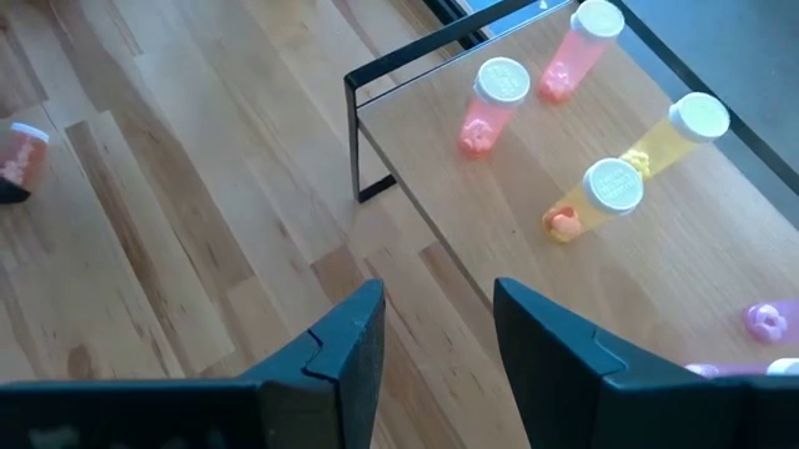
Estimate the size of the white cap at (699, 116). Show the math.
Physical size ≈ 2.6 cm
Opposite edges: (684, 96), (714, 137)
Size in pixels = √((714 - 684)² + (137 - 96)²) = 51 px
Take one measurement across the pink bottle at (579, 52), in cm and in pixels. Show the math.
Physical size ≈ 2.4 cm
Opposite edges: (563, 40), (593, 64)
Size in pixels = √((593 - 563)² + (64 - 40)²) = 38 px
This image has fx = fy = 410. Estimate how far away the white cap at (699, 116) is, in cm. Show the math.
Distance = focal length · physical size / size in pixels = 410 · 2.6 / 51 = 20.9 cm
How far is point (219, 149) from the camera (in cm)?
40.7
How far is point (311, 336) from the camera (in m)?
0.07
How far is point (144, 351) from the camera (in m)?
0.34
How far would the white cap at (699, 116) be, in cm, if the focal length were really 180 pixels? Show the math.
Distance = focal length · physical size / size in pixels = 180 · 2.6 / 51 = 9.2 cm
